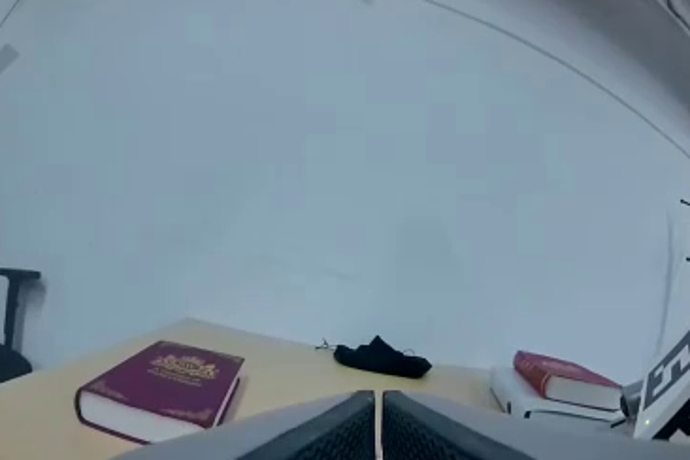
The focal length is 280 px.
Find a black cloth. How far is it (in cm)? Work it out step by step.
Position in the image: (376, 357)
Endpoints: (337, 346), (429, 365)
Apparent size = √((429 - 337)² + (365 - 346)²) = 94 px
Real size ≈ 25.4 cm
Depth = focal length × real size / apparent size = 280 × 25.4 / 94 = 75.7 cm
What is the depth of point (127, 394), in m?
0.230
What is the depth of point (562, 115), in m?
1.005
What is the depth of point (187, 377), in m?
0.318
